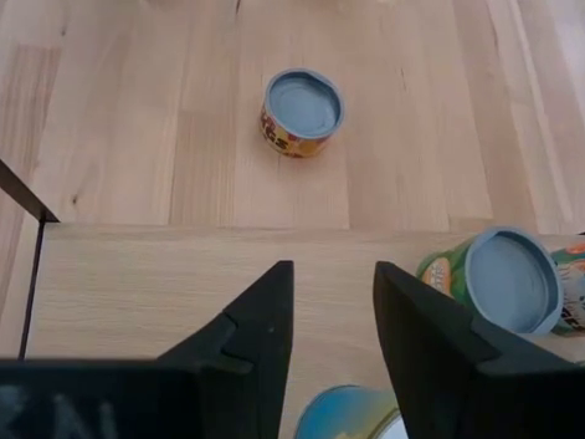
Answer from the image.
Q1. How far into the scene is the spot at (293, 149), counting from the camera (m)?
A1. 0.323 m

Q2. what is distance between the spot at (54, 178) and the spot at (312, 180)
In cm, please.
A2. 19.0 cm

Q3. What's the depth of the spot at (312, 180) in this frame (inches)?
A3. 13.1 in

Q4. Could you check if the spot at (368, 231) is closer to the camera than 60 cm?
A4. Yep

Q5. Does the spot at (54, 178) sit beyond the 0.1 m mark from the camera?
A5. Yep

